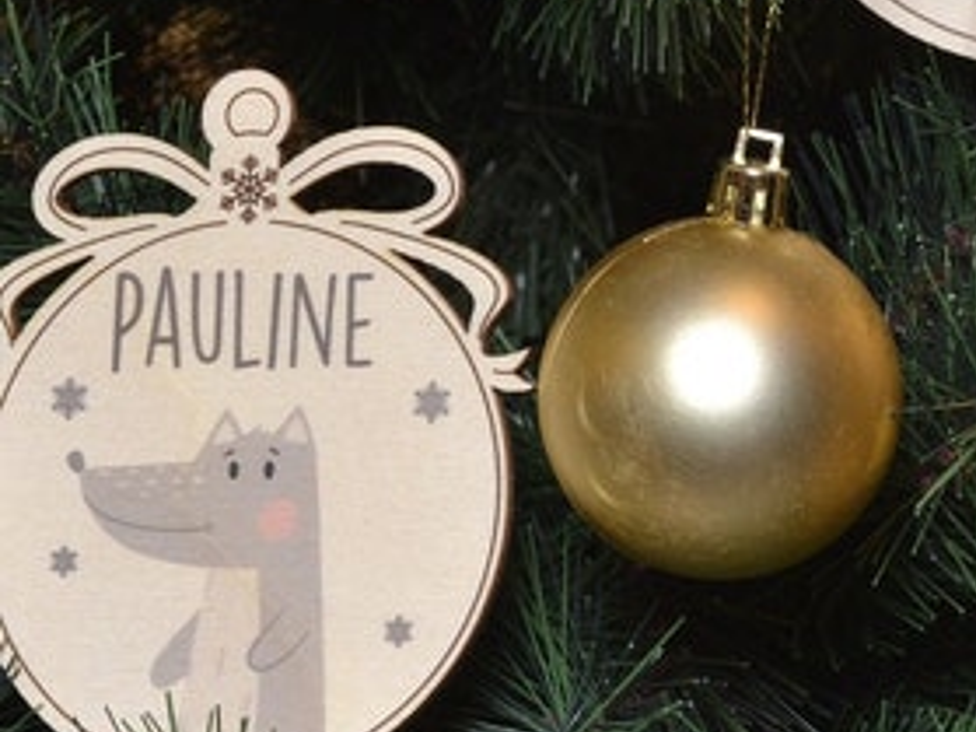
- the shiny gold ball ornament @ column 722, row 387 grasp width (m): 0.053
- camera depth of the shiny gold ball ornament @ column 722, row 387 (m): 0.673
